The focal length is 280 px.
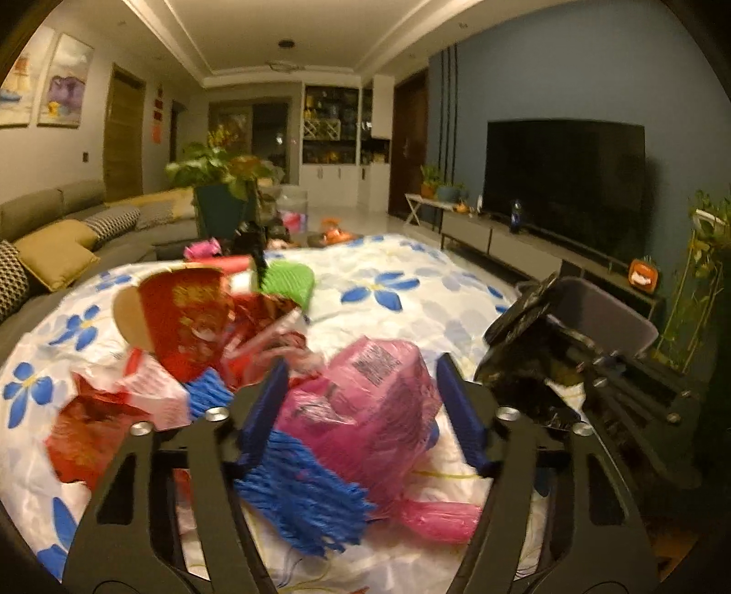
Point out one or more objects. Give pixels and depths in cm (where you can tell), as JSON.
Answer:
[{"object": "red paper cup", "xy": [188, 320], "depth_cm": 17.5}, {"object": "pink plastic bag", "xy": [379, 366], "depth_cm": 13.1}, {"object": "green foam net", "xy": [288, 279]}, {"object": "blue foam net", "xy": [302, 494]}, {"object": "flowered cloth", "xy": [402, 293], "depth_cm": 32.8}, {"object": "red-and-white bag", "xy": [114, 421]}]

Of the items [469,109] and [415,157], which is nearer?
[469,109]

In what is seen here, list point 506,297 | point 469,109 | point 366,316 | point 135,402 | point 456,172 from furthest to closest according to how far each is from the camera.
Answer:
point 456,172
point 469,109
point 506,297
point 366,316
point 135,402

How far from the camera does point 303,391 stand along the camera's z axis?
0.133 m

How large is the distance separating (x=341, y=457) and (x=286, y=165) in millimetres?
5178

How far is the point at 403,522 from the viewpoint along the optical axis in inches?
4.37

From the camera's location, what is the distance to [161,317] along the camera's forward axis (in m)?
0.171

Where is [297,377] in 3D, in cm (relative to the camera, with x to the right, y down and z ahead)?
(-4.2, 5.5, 17.0)

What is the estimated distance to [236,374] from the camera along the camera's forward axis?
0.164 m

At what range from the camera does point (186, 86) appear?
290.9 centimetres

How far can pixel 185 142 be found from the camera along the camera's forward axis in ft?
12.208

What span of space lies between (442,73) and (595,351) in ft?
12.041

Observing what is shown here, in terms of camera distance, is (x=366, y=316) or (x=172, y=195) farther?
(x=172, y=195)

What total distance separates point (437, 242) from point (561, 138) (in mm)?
1647

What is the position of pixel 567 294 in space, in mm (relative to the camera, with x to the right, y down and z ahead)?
(401, 6, 442)

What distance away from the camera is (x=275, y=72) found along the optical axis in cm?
355.2

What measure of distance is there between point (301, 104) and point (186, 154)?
4699 millimetres

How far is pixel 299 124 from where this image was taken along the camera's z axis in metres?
4.265
